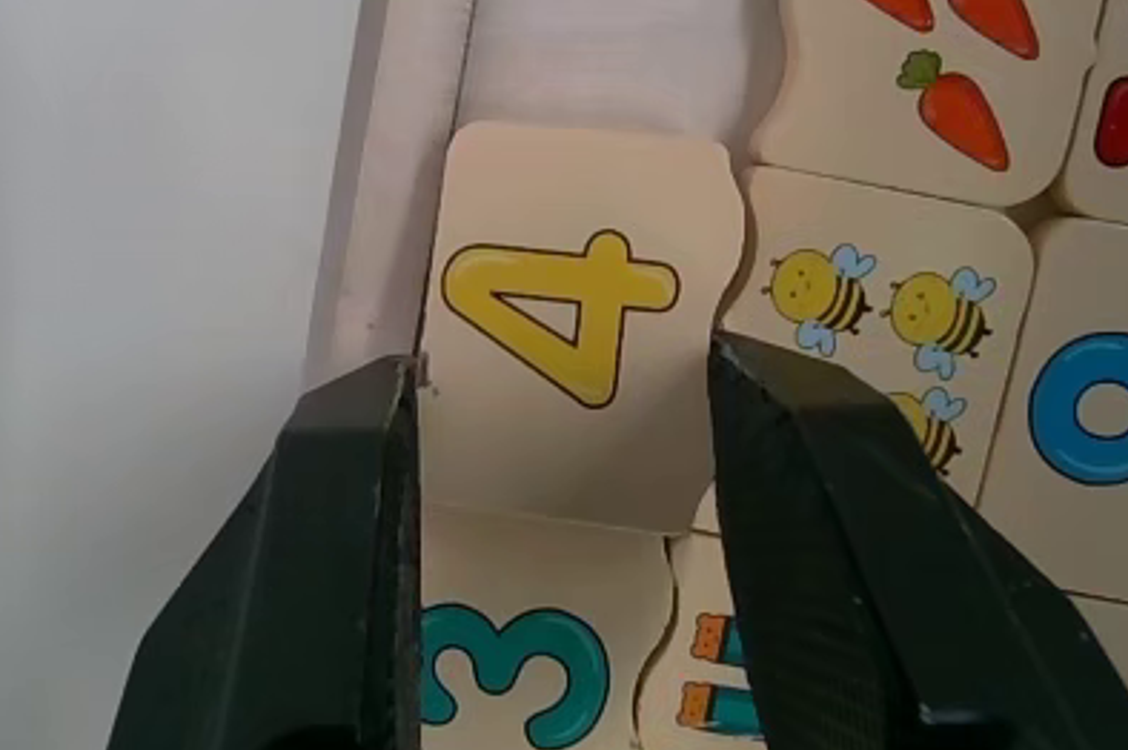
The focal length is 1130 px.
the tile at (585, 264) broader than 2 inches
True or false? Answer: False.
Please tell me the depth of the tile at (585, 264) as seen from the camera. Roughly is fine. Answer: 4 inches.
